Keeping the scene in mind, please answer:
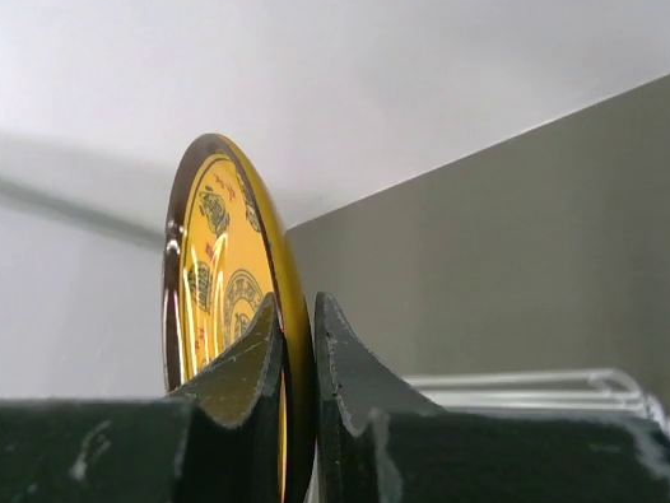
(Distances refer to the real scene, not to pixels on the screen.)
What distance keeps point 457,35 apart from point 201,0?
0.224m

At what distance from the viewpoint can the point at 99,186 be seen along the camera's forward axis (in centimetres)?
76.3

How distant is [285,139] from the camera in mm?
605

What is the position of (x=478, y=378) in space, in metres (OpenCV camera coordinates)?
(0.143, 0.127, 0.506)

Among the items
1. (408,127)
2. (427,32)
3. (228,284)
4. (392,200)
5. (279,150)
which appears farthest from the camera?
(392,200)

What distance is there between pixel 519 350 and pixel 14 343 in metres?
0.725

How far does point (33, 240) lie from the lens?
2.606 feet

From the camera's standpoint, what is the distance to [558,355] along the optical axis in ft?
1.492

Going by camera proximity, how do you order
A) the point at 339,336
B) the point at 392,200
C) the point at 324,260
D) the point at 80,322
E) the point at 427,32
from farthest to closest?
the point at 80,322, the point at 324,260, the point at 392,200, the point at 427,32, the point at 339,336

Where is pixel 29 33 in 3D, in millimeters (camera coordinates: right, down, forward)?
(-296, -211, 462)

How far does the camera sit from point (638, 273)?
0.426m

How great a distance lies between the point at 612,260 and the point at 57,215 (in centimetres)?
81.0

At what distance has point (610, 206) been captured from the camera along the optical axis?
18.07 inches

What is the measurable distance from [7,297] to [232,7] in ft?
2.002

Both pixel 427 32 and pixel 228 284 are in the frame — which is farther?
pixel 427 32

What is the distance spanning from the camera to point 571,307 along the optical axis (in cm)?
46.0

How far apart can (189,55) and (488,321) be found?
40.2 centimetres

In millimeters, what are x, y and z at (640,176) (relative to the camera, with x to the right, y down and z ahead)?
(271, -67, 448)

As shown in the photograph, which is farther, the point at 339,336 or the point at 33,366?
the point at 33,366

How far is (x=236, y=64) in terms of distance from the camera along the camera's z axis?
0.487 meters

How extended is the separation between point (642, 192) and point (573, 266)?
0.086 metres

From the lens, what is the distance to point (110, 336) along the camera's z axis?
0.850 metres

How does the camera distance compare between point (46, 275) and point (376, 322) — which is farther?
point (46, 275)
